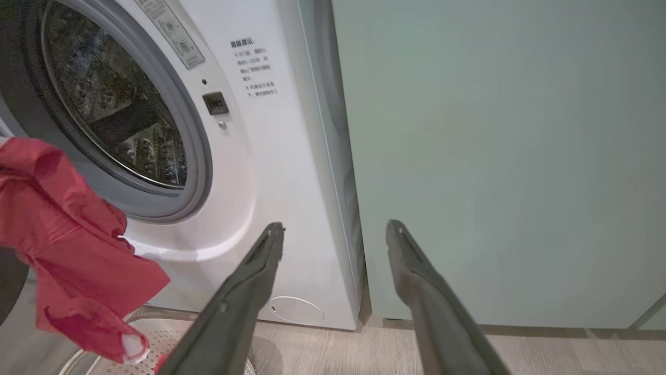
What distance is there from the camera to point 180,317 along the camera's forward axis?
0.462 metres

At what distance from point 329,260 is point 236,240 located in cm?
14.4

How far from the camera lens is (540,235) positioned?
0.939 ft

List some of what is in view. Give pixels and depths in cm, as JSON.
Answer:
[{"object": "round filter cap", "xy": [296, 310], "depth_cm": 48.9}]

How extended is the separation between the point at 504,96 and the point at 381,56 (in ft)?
0.349

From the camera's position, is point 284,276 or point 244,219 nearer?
point 244,219

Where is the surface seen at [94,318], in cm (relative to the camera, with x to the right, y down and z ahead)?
(-26.7, 14.5, 27.4)

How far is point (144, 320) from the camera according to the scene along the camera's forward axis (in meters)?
0.471

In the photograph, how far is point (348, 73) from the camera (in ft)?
0.701

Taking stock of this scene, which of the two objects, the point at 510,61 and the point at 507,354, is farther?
the point at 507,354

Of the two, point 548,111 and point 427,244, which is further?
point 427,244

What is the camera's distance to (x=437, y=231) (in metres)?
0.308

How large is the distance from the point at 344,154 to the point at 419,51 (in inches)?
4.90

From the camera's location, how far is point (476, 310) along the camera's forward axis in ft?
1.313

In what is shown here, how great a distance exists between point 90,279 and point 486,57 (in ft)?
1.579

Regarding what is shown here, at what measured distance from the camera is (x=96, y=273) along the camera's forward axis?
305 mm

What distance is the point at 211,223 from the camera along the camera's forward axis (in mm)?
398

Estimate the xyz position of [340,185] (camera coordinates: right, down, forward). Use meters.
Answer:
(0.009, -0.004, 0.304)
